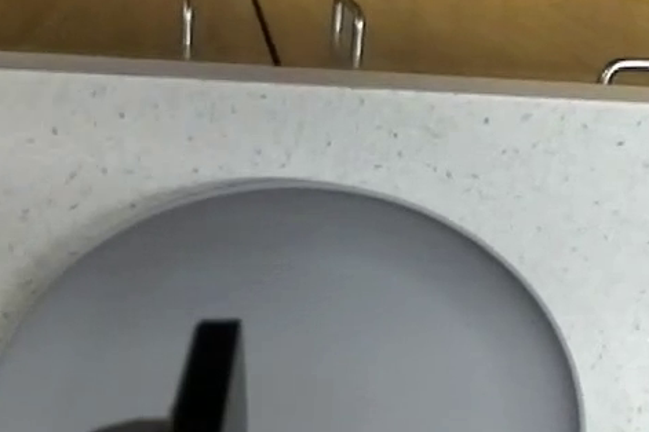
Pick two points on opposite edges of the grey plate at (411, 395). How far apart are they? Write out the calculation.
True span ≈ 24.4 cm
Edge pixels: (34, 304), (580, 427)
Span in the image = √((580 − 34)² + (427 − 304)²) = 560 px
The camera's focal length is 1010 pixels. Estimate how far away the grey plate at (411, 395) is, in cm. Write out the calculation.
Distance from the camera = focal length × true span / span in the image = 1010 × 24.4 / 560 = 44.0 cm
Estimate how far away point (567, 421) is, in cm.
45.4
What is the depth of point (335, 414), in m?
0.446
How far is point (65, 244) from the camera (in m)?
0.405
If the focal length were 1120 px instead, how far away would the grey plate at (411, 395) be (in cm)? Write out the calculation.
Distance from the camera = focal length × true span / span in the image = 1120 × 24.4 / 560 = 48.8 cm
